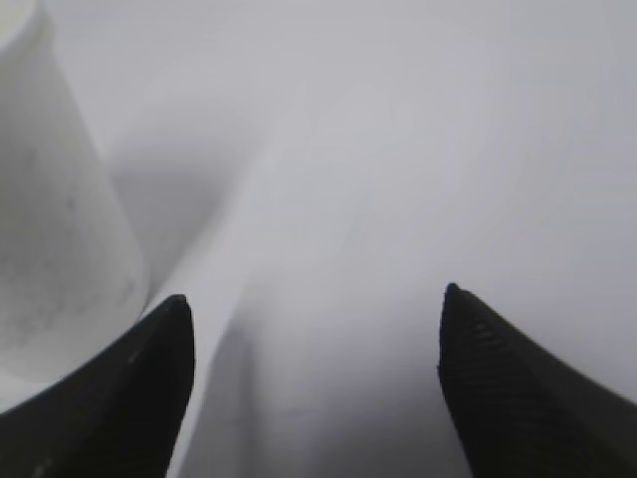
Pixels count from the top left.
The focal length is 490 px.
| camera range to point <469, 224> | 6.7 inches |
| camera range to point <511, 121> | 7.9 inches |
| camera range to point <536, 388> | 3.1 inches |
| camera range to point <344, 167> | 7.9 inches |
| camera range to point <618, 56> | 8.6 inches |
